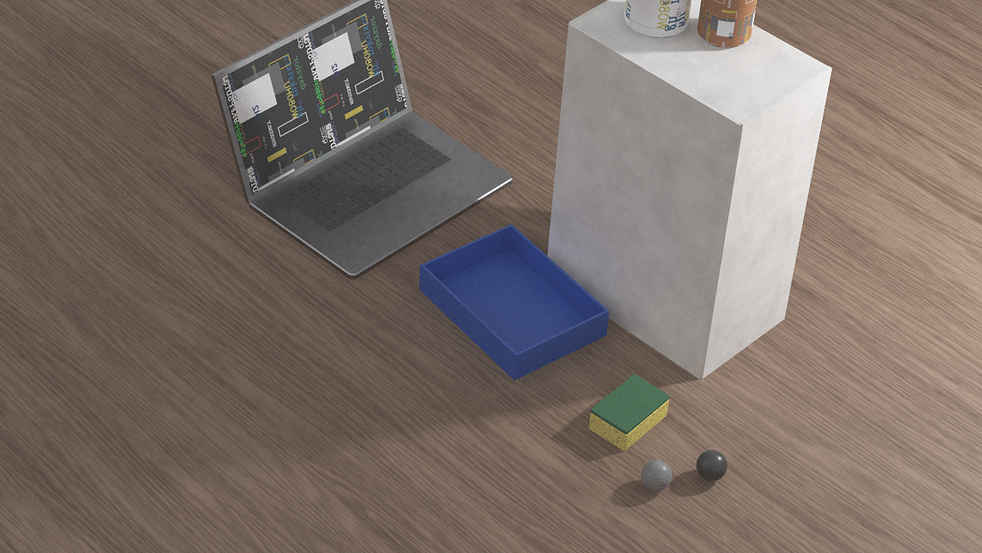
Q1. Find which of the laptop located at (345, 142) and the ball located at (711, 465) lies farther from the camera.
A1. Looks like the laptop.

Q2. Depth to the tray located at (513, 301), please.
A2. Close to 3.28 meters.

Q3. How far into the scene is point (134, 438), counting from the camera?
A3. About 3.03 meters.

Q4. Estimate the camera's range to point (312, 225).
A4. About 3.38 meters from the camera.

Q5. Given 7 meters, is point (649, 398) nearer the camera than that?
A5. yes

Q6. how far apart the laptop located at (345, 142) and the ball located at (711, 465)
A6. roughly 0.88 meters

